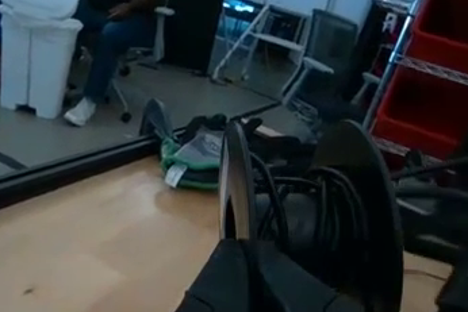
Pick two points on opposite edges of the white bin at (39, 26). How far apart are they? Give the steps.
Real size ≈ 43.1 cm
Edges: (2, 36), (77, 34)
Size in pixels = √((77 - 2)² + (36 - 34)²) = 75 px
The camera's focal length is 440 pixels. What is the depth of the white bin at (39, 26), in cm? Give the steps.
Distance from the camera = focal length × real size / size in pixels = 440 × 43.1 / 75 = 252.9 cm
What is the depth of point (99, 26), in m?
2.780
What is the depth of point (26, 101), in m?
2.695
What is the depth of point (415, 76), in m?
1.668
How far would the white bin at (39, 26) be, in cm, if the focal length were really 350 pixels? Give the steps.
Distance from the camera = focal length × real size / size in pixels = 350 × 43.1 / 75 = 201.1 cm
